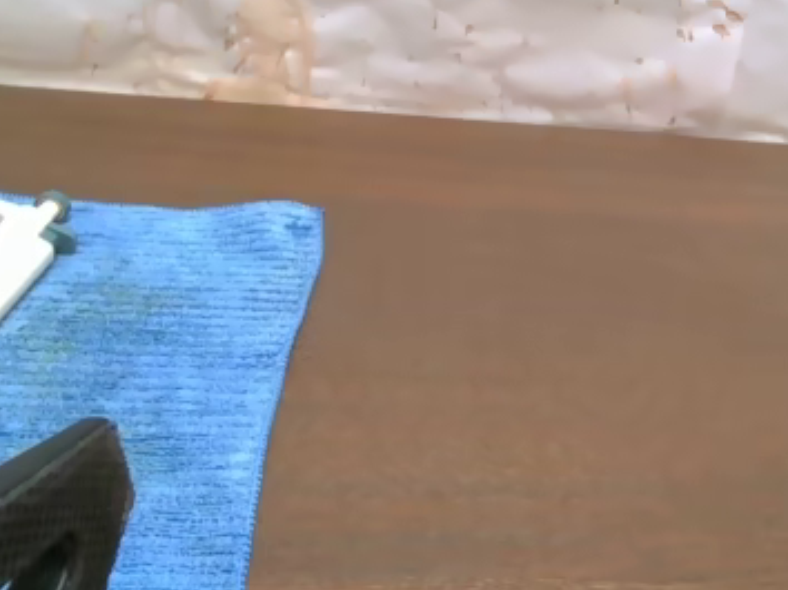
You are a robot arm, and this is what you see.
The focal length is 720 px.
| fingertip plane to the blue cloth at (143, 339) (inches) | 7.7 |
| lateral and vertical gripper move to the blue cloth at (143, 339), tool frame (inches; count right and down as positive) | (-6.2, 5.5) |
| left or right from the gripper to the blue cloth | left |
